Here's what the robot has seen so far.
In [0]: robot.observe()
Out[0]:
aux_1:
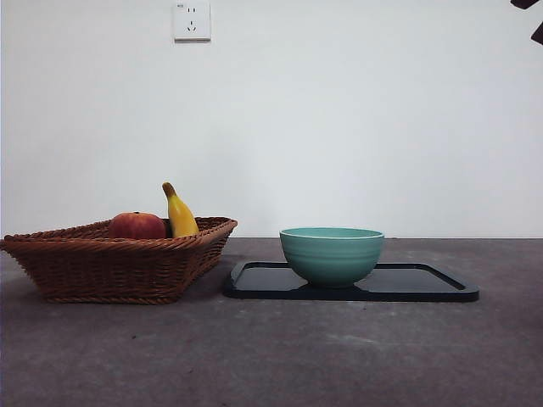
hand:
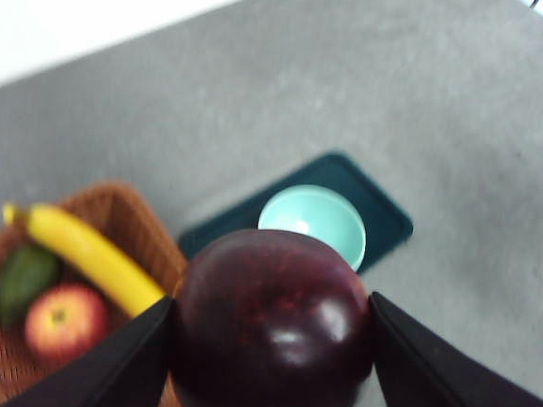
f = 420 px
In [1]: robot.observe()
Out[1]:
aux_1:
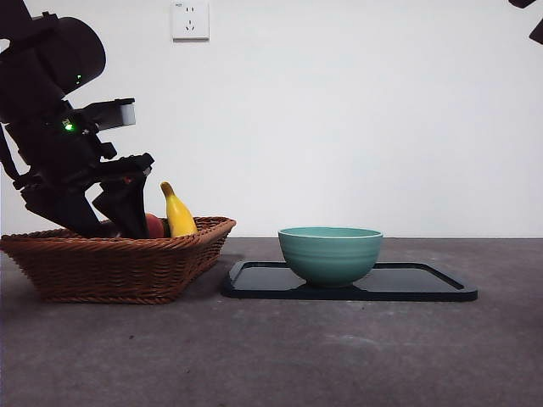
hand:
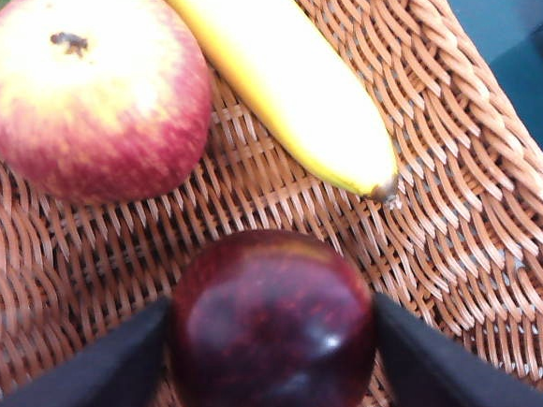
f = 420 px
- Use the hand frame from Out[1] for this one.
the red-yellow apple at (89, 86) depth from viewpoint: 11.4 cm
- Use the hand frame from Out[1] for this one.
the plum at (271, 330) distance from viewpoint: 9.7 cm
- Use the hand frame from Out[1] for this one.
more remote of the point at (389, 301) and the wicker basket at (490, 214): the wicker basket at (490, 214)
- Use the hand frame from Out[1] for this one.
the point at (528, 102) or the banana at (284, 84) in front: the banana at (284, 84)
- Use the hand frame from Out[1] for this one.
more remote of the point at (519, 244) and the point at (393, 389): the point at (519, 244)
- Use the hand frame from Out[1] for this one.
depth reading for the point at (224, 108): 18.6 cm
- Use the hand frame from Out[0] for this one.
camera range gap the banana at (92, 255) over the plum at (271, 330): 32.0 cm
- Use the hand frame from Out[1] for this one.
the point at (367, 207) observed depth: 18.0 cm
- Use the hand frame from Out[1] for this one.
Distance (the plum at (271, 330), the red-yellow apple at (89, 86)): 7.9 cm
